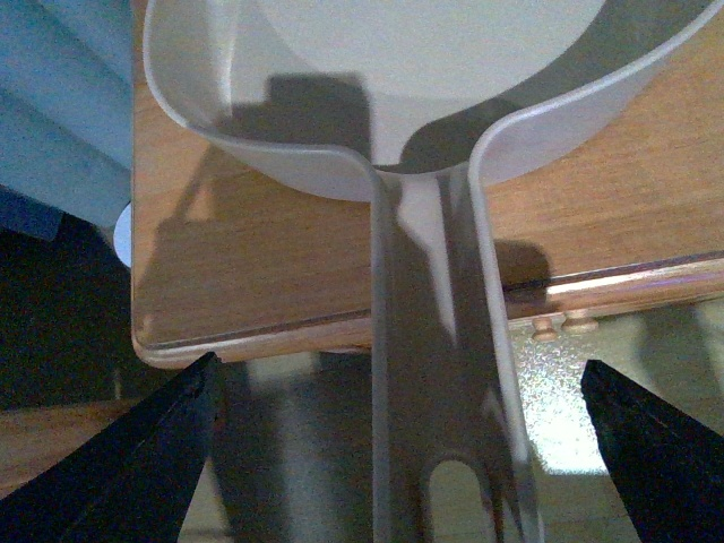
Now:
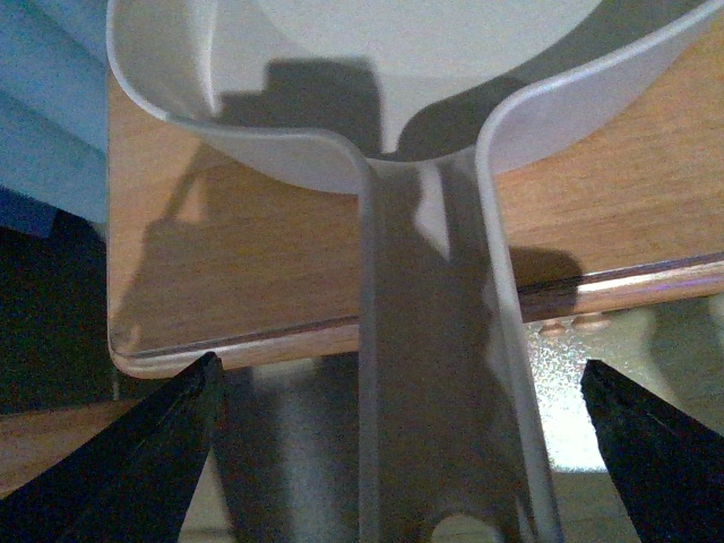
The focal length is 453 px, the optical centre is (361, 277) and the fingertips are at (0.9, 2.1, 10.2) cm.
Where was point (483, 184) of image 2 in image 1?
[475, 196]
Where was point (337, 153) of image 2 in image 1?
[352, 167]
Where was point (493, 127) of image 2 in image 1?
[484, 146]
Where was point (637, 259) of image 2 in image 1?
[612, 262]
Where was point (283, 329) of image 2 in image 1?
[295, 323]
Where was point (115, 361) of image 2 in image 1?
[139, 352]
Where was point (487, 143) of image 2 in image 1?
[478, 159]
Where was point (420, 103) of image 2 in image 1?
[419, 121]
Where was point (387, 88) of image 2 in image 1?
[388, 107]
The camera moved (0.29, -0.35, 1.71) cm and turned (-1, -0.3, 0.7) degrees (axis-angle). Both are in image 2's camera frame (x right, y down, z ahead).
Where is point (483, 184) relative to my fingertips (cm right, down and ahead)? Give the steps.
In image 1: (475, 196)
Lens distortion: small
Corrected for the turn = (475, 196) rotated by (1, 0.3, -0.7) degrees = (477, 186)
Shift in x = 477 − 483 = -6 px, too small to triangulate
Depth by eye ≈ 8.7 cm
Right of the camera = (x − centre x) × depth ÷ focal length = (483 − 361) × 8.7 ÷ 453 = 2.3 cm
Down from the camera = (y − centre y) × depth ÷ focal length = (184 − 277) × 8.7 ÷ 453 = -1.8 cm
From the fingertips = (right, down, depth) − fingertips = (2.3, -1.8, 8.7) − (0.9, 2.1, 10.2) = (1.4, -3.9, -1.5) cm
Would the fingertips close on that exact spot? no
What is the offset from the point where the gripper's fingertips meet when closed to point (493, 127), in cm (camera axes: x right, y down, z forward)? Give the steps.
In image 1: (484, 146)
Lens distortion: small
Corrected for the turn = (484, 146) rotated by (1, 0.3, -0.7) degrees = (486, 136)
Shift in y = 136 − 127 = 9 px, too small to triangulate
Depth by eye ≈ 9.5 cm
Right of the camera = (x − centre x) × depth ÷ focal length = (493 − 361) × 9.5 ÷ 453 = 2.8 cm
Down from the camera = (y − centre y) × depth ÷ focal length = (127 − 277) × 9.5 ÷ 453 = -3.1 cm
From the fingertips = (right, down, depth) − fingertips = (2.8, -3.1, 9.5) − (0.9, 2.1, 10.2) = (1.9, -5.2, -0.7) cm
Would the fingertips close on that exact spot? no
